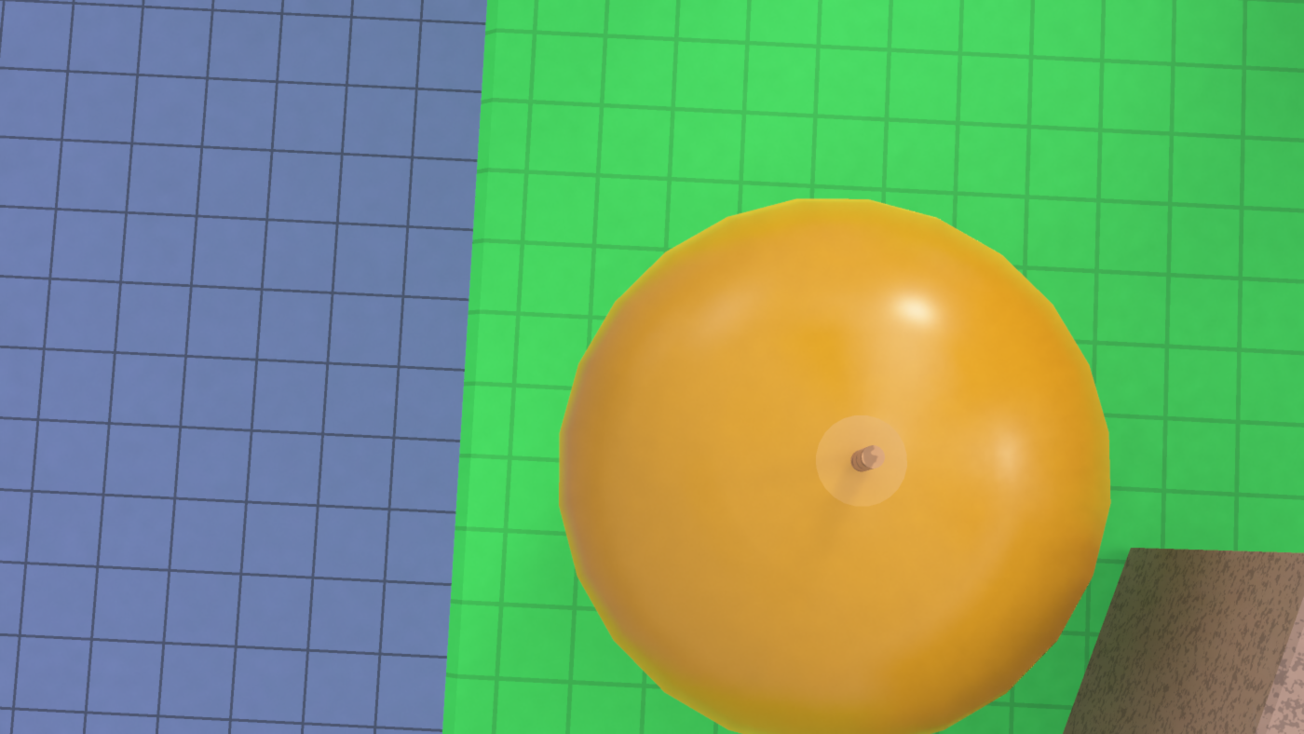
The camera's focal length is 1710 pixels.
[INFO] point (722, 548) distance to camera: 19.8 centimetres
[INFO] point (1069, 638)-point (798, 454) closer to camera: Point (798, 454)
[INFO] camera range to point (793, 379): 19.7 centimetres
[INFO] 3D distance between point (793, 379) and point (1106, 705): 8.0 centimetres
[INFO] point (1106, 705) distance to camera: 24.1 centimetres
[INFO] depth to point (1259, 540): 26.1 centimetres
